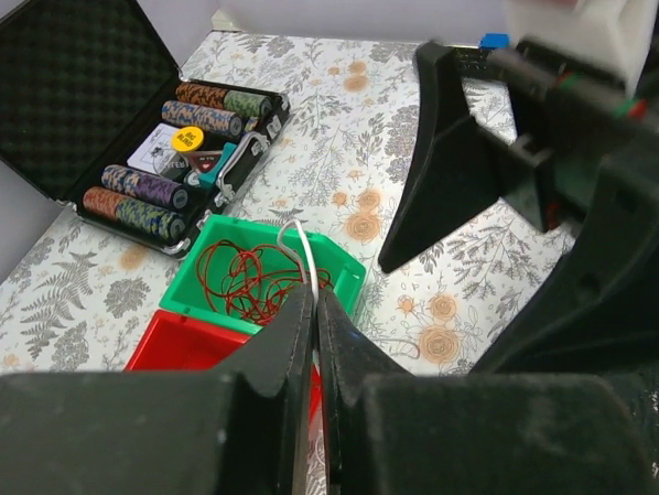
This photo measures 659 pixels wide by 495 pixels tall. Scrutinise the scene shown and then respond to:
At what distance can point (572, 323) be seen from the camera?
0.148m

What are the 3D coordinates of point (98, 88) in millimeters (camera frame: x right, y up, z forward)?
(-337, 232, 617)

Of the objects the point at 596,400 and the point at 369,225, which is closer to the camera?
the point at 596,400

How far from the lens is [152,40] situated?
2.199 feet

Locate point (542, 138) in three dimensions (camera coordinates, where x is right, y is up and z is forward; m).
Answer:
(0.093, 0.048, 0.189)

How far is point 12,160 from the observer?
54.1 cm

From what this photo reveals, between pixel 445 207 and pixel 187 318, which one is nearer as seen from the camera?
pixel 445 207

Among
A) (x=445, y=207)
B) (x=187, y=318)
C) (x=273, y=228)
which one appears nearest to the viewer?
(x=445, y=207)

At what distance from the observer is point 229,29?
0.901 metres

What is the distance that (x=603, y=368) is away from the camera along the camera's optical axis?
170 millimetres

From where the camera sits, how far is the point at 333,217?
55.6cm

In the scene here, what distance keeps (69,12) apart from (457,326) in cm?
62.8

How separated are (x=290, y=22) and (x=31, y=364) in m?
0.728

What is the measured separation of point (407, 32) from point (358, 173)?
0.338 m

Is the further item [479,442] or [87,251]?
[87,251]

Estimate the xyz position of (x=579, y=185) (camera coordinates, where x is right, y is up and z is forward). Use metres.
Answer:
(0.096, 0.024, 0.168)

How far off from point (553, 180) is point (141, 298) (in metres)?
0.496

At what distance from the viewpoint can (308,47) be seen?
2.526 ft

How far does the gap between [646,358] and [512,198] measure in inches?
3.84

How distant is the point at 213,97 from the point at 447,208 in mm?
542

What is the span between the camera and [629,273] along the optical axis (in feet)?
0.418

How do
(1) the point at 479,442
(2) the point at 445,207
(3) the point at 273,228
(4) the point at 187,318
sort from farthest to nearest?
(3) the point at 273,228 > (4) the point at 187,318 > (2) the point at 445,207 > (1) the point at 479,442

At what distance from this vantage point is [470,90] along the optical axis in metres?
0.631
